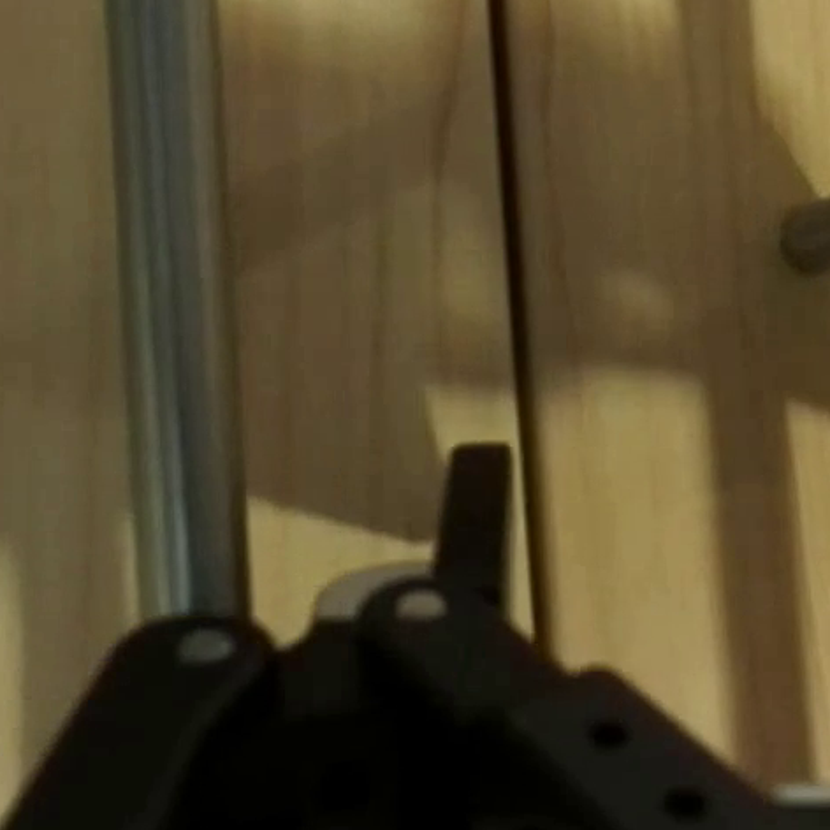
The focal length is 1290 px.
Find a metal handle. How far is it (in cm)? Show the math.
Location: (187, 475)
Edges: (119, 238), (228, 232)
Apparent span = √((228 − 119)² + (238 − 232)²) = 109 px
Real span ≈ 1.1 cm
Distance = focal length × real span / apparent span = 1290 × 1.1 / 109 = 13.0 cm
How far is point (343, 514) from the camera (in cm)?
17.2
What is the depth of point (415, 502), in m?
0.175
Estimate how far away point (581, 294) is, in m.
0.184
